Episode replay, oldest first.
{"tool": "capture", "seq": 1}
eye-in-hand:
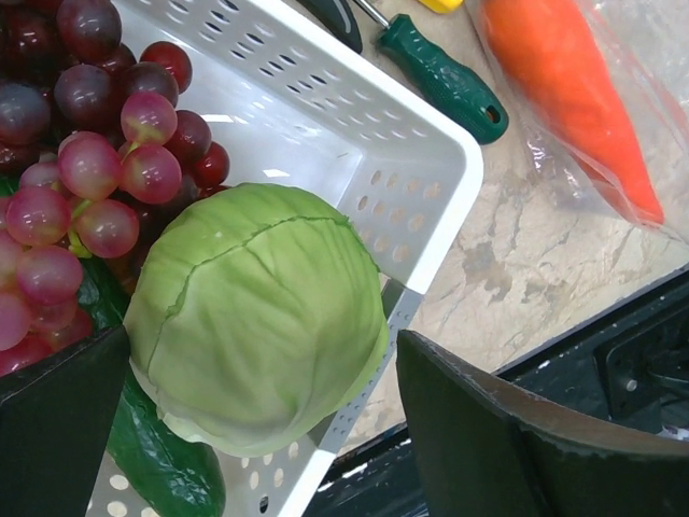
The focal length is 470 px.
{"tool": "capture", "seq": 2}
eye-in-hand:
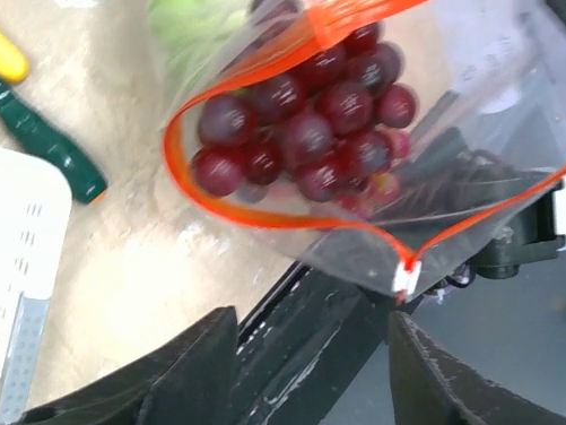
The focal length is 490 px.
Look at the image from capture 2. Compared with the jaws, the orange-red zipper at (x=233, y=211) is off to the left.
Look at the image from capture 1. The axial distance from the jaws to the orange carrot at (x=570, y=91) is 16.9 cm.
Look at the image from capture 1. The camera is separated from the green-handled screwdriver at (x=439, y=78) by 24.0 cm.
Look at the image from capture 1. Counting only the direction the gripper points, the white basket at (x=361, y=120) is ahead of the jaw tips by 9.9 cm.
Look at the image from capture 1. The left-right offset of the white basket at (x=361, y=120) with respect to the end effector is 4.1 cm to the right.
